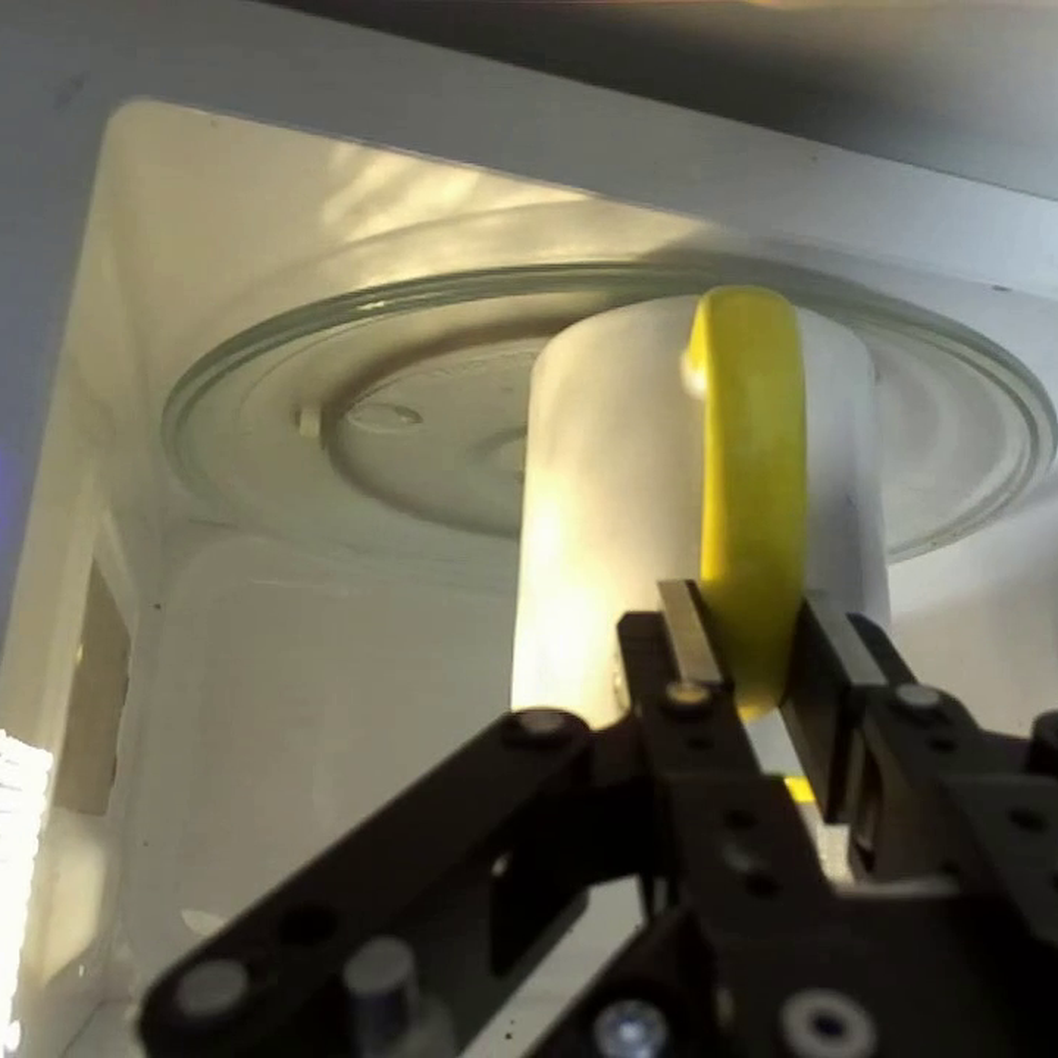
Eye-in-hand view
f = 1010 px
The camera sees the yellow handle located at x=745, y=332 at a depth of 17 cm.
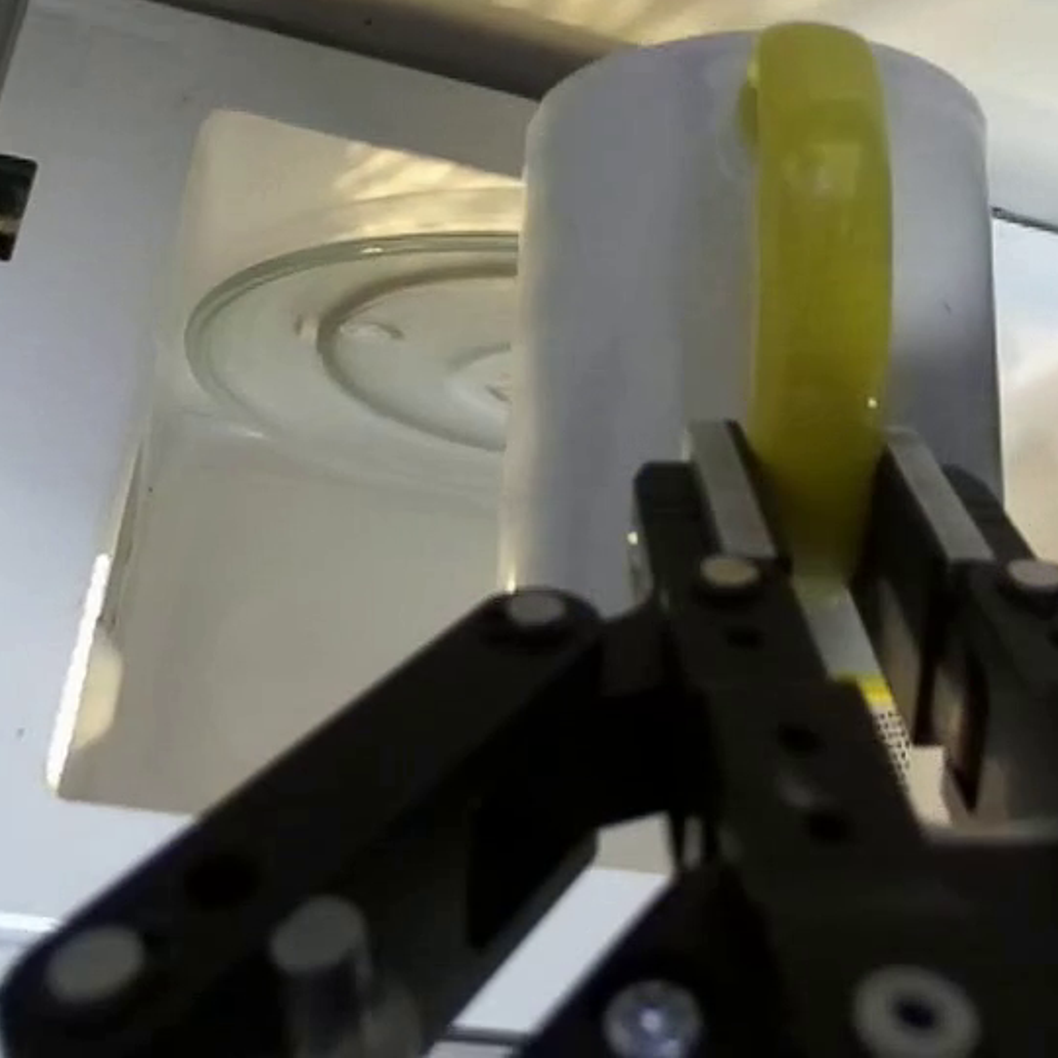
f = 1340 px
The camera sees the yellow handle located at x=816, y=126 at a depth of 16 cm.
